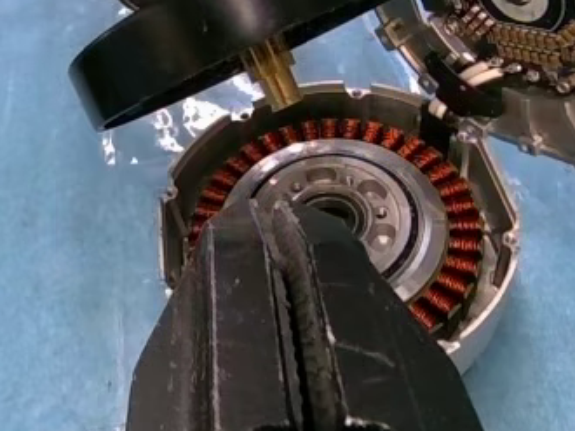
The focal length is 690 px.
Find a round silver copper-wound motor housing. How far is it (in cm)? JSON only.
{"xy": [432, 217], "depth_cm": 16.7}
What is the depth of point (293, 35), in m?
0.142
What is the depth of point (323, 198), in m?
0.177
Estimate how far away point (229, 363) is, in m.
0.065
